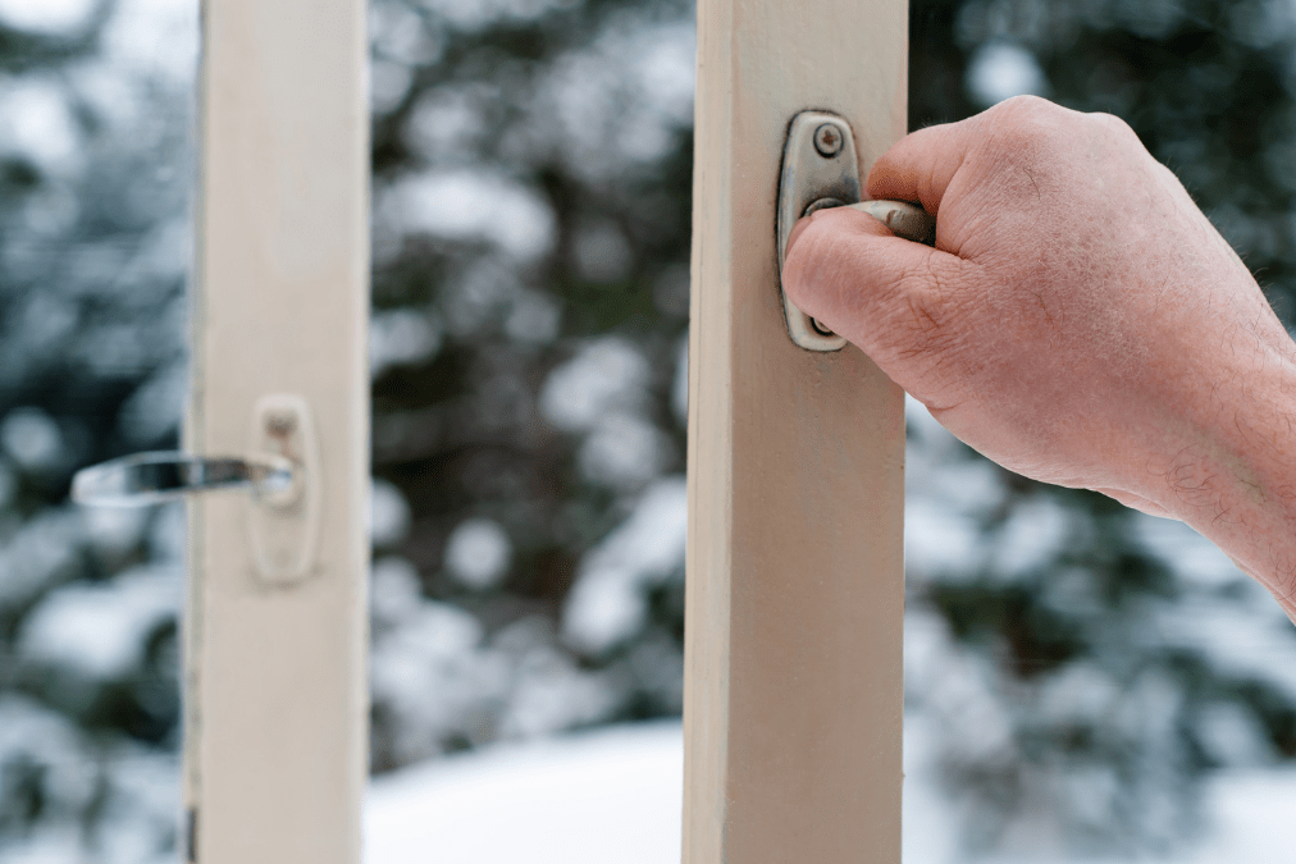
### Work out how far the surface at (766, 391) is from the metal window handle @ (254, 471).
About 186mm.

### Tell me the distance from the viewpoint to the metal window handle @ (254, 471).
Estimated at 343mm.

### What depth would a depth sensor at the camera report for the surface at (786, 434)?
Close to 279mm.

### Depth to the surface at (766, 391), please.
Estimated at 277mm.

